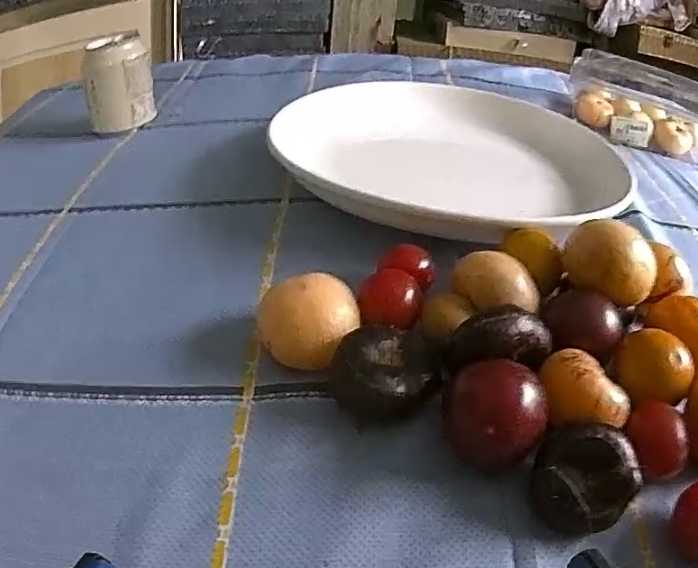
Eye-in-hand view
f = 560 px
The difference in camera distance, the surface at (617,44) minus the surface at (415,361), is 104.6 cm.
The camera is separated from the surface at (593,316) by 22.7 cm.
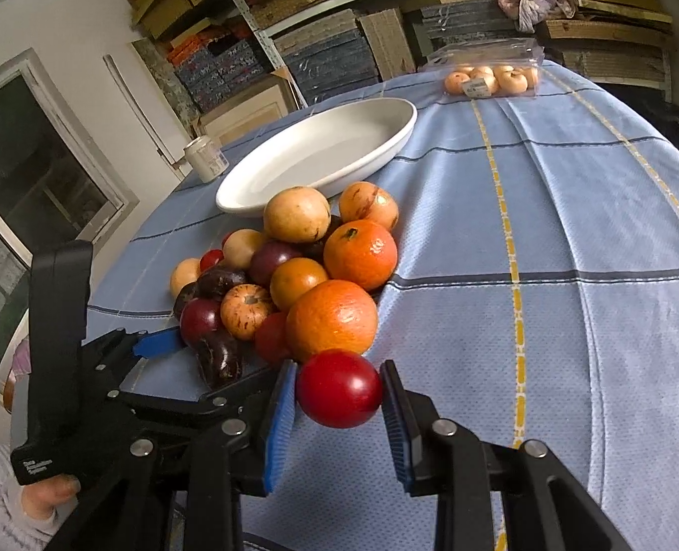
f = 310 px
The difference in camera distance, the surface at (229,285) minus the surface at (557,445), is 12.2 cm.
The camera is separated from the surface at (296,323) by 14.7 cm.
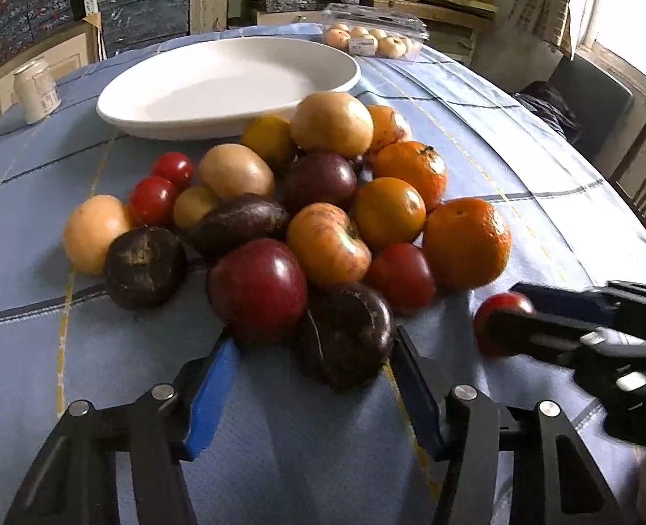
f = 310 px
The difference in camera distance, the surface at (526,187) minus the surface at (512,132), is -6.5 cm.
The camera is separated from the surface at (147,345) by 11.9 cm.
